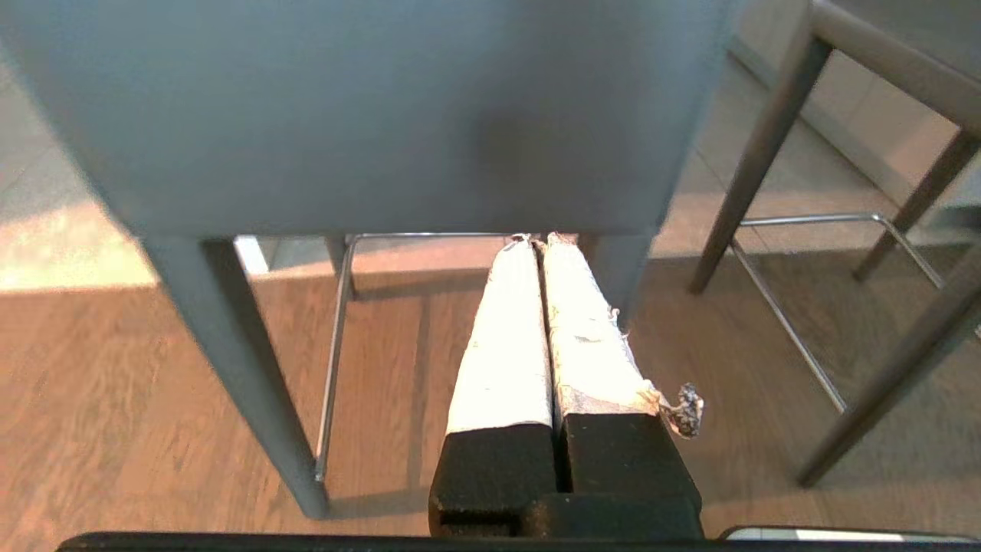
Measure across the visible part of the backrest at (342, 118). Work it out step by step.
Physical span ≈ 36.0 cm
Edge pixels: (48, 118), (699, 118)
Apparent span = 699 - 48 = 651 px
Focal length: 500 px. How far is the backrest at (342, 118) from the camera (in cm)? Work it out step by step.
Depth = focal length · physical span / apparent span = 500 · 36.0 / 651 = 27.6 cm
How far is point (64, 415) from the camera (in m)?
0.808
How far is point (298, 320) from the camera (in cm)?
95.7
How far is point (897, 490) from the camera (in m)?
0.754
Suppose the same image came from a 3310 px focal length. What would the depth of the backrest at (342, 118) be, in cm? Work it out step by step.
Depth = focal length · physical span / apparent span = 3310 · 36.0 / 651 = 183.0 cm
